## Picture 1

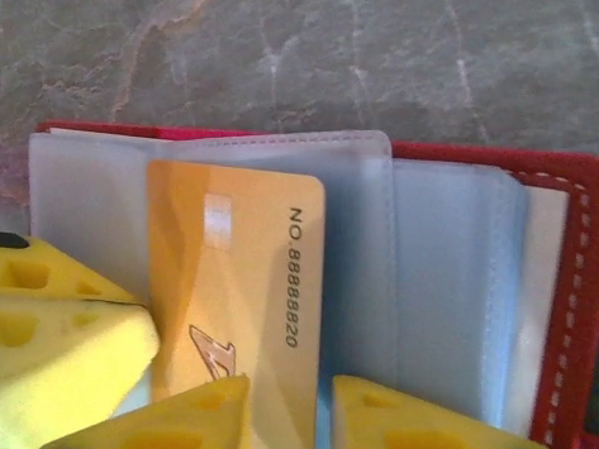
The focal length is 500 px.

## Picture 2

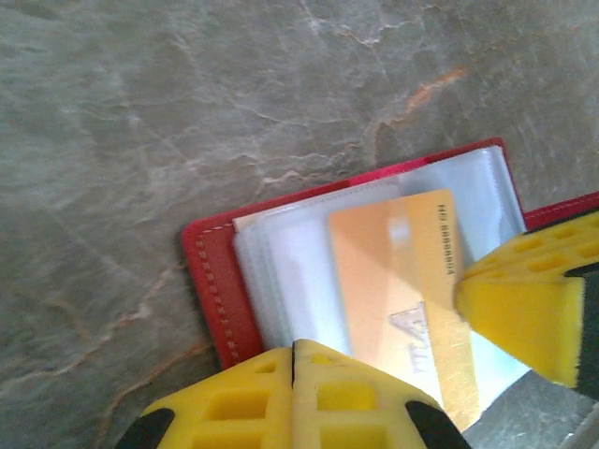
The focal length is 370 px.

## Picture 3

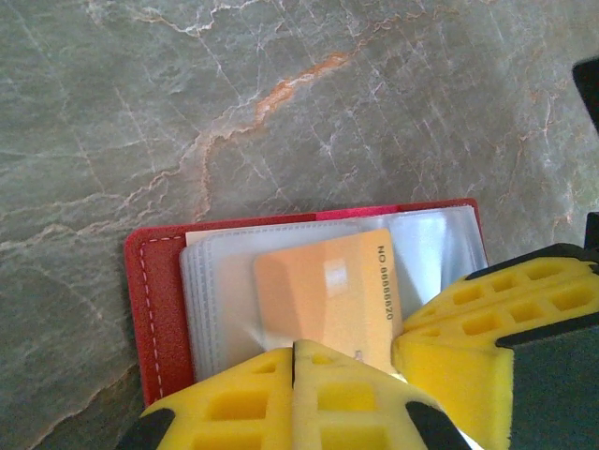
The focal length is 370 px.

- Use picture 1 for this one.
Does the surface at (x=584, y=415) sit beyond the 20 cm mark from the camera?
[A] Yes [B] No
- [B]
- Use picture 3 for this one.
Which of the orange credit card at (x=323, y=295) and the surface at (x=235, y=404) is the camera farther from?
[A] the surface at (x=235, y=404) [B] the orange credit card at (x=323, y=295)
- [B]
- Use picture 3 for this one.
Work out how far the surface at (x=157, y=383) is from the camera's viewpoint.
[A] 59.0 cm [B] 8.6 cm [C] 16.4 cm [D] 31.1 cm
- [B]
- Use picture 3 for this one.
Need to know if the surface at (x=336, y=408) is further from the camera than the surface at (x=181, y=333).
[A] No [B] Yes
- [A]
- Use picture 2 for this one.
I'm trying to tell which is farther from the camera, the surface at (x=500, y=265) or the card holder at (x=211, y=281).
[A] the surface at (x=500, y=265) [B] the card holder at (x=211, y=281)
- [A]
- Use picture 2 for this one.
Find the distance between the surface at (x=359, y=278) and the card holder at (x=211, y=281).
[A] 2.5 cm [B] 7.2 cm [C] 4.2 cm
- [C]
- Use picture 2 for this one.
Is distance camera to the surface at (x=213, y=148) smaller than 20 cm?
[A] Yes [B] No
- [A]
